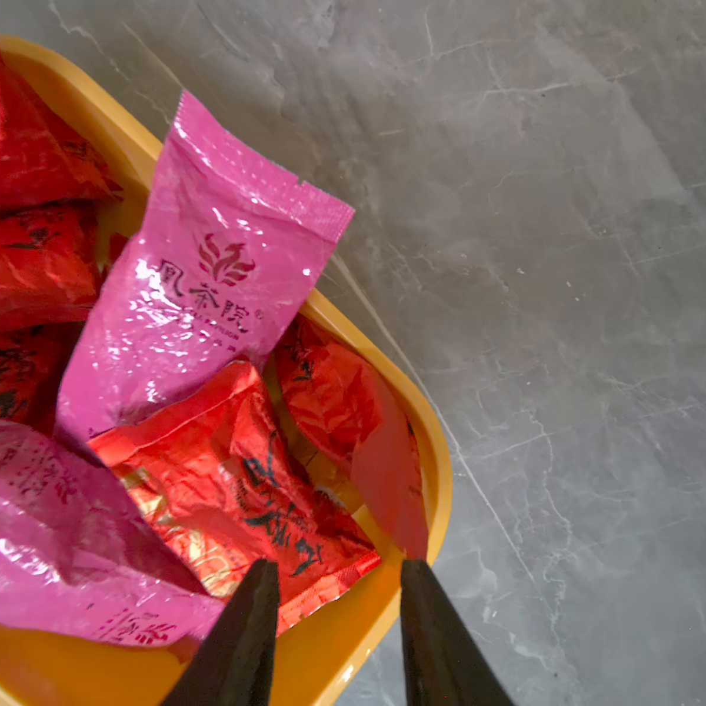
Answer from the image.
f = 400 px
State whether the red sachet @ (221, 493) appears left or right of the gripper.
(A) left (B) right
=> (A) left
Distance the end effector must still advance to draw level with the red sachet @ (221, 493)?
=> 29 mm.
